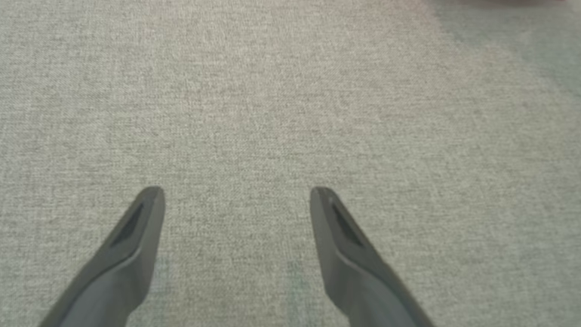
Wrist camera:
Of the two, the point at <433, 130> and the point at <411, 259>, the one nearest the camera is the point at <411, 259>.
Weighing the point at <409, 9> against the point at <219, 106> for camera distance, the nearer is the point at <219, 106>.
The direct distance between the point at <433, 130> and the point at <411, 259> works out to 6.3 cm.
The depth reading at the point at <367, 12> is 21.9 cm.
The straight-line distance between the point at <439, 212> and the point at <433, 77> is 7.4 cm.
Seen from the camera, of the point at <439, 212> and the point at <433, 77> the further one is the point at <433, 77>.
